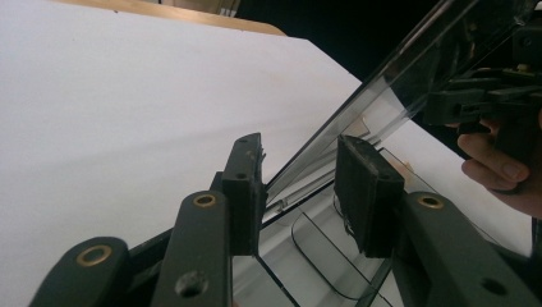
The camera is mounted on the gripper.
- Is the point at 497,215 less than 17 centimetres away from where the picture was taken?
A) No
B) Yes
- A) No
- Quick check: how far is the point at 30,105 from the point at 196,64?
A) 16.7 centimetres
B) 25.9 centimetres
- A) 16.7 centimetres
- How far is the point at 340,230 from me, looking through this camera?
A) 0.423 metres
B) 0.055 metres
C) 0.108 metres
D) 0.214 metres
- D) 0.214 metres
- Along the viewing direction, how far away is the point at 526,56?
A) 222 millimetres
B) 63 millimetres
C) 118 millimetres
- A) 222 millimetres
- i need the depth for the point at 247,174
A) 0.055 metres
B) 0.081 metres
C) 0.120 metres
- B) 0.081 metres
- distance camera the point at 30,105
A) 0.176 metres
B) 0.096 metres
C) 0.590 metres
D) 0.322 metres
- A) 0.176 metres
